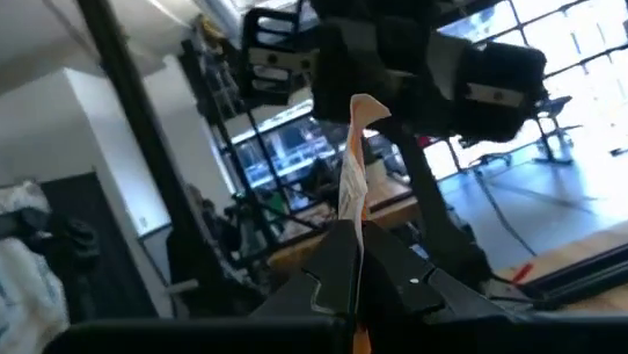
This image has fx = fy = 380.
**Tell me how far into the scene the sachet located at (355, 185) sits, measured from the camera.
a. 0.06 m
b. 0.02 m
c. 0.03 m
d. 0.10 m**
d

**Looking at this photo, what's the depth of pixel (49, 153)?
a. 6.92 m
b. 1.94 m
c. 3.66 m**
c

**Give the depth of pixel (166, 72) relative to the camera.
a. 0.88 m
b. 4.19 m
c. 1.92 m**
b

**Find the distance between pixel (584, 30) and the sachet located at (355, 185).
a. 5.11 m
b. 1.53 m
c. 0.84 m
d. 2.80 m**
a

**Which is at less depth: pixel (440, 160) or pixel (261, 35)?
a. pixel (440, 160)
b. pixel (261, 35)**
b

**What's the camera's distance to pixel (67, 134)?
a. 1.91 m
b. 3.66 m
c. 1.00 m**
b

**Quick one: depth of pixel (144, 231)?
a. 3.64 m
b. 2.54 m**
a

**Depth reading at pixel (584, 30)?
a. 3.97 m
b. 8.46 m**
a

